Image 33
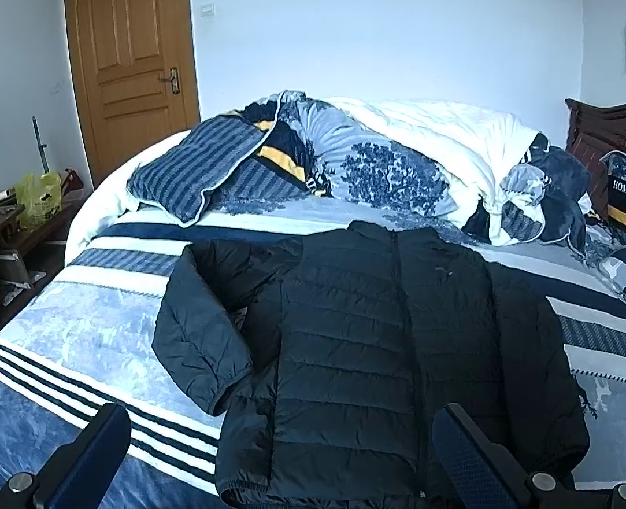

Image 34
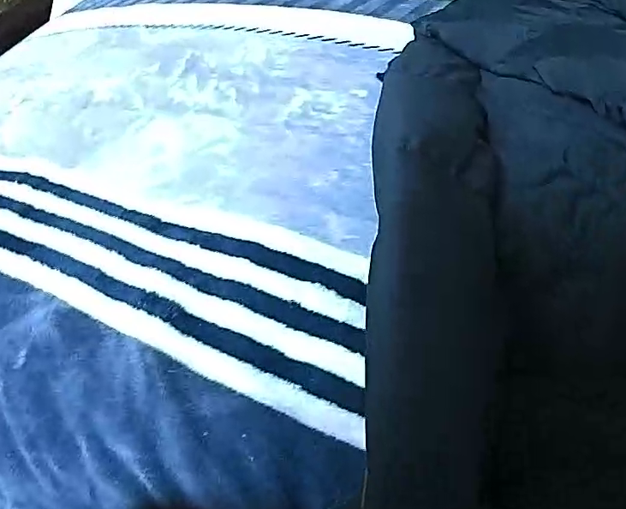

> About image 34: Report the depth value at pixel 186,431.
~7.4in.
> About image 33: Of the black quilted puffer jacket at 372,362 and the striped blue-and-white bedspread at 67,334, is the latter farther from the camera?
Yes.
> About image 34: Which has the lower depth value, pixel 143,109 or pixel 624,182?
Pixel 624,182.
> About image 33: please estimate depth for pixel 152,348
~21.6in.
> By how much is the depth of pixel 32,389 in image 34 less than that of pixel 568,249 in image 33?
28.3in.
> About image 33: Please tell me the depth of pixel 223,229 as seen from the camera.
~37.6in.
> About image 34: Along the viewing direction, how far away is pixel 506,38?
~9.5in.
